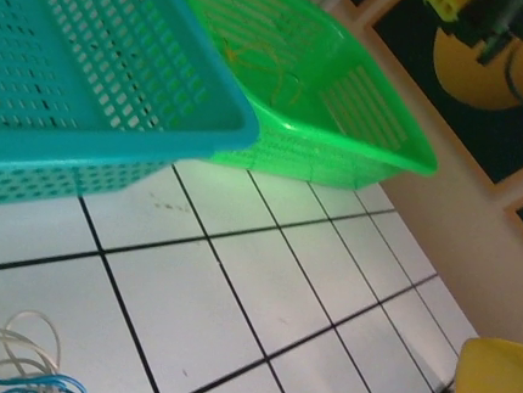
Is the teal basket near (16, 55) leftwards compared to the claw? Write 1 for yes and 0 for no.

1

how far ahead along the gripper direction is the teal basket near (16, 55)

289 millimeters.

